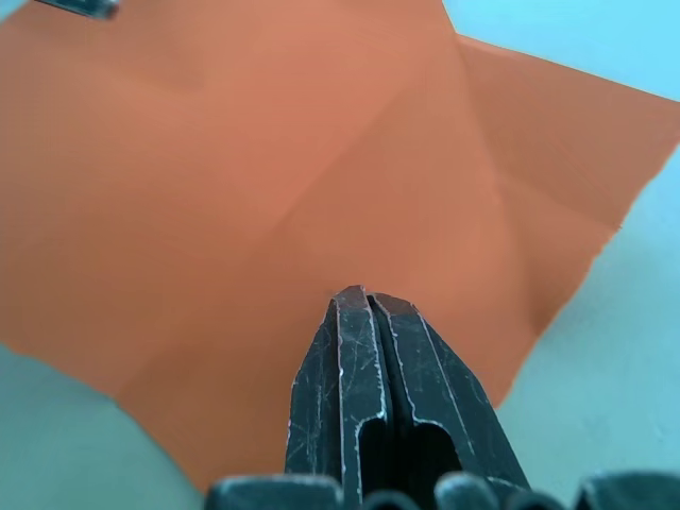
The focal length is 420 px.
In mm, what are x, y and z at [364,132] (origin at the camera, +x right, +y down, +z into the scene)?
(7, -36, 126)

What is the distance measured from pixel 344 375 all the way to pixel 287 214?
0.064m

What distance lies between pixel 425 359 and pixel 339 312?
0.018 meters

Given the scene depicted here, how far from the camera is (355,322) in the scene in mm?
75

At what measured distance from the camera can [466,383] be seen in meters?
0.065

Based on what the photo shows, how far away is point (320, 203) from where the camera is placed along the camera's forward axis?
0.120m

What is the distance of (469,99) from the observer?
0.129 meters

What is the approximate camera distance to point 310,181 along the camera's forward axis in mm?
122

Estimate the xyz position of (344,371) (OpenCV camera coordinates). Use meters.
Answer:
(0.001, 0.018, 0.064)

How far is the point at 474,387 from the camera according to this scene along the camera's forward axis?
6.5 centimetres

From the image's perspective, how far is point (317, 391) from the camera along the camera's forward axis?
0.063 m

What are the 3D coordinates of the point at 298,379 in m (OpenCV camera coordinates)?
(-0.007, 0.021, 0.067)

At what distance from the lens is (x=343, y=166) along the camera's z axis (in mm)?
123

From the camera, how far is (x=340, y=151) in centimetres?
12.5

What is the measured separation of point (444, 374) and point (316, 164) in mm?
77
